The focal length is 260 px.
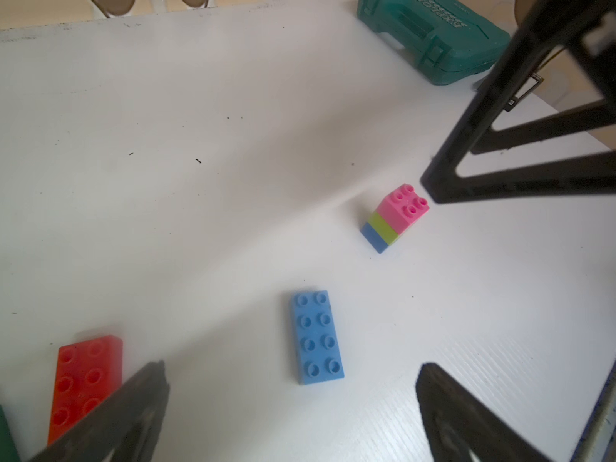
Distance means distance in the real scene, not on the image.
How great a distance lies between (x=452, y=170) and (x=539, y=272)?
10.87 inches

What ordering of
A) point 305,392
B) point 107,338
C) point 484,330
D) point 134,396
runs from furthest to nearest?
point 484,330, point 305,392, point 107,338, point 134,396

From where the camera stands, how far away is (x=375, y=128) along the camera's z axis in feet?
1.222

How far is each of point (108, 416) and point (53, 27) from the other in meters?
0.508

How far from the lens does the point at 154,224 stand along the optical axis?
235 millimetres

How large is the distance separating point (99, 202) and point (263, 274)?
169 millimetres

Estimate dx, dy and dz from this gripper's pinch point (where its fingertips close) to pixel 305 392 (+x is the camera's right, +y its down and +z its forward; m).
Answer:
(0.003, 0.067, 0.105)

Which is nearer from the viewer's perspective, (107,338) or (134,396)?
(134,396)

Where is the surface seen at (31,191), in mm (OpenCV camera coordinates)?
(-257, -34, 223)

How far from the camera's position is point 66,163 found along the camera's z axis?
24.4cm

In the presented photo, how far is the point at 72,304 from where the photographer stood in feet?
0.625

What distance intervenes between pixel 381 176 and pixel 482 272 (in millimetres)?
149

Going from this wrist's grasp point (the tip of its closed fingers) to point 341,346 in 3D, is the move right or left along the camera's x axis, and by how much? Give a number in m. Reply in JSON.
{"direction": "right", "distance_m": 0.034}

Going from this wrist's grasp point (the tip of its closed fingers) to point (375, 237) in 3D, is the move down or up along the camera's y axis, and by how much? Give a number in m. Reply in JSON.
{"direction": "up", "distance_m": 0.044}

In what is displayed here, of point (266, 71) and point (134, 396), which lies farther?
point (266, 71)

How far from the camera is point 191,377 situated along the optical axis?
0.615 ft

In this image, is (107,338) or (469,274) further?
(469,274)

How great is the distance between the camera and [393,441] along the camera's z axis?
0.656 ft

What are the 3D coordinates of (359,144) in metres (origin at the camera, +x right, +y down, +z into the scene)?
(0.067, -0.108, 0.349)

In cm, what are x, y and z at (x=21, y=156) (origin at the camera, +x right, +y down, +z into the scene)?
(-28.4, -6.9, 23.6)

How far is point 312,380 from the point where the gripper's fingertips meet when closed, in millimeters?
108

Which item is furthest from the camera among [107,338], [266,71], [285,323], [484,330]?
[266,71]

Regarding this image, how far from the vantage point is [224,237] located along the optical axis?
24.5cm

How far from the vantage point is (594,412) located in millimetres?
246

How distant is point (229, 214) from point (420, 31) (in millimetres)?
471

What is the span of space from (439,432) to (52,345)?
246 mm

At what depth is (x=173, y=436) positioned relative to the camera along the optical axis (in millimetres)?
170
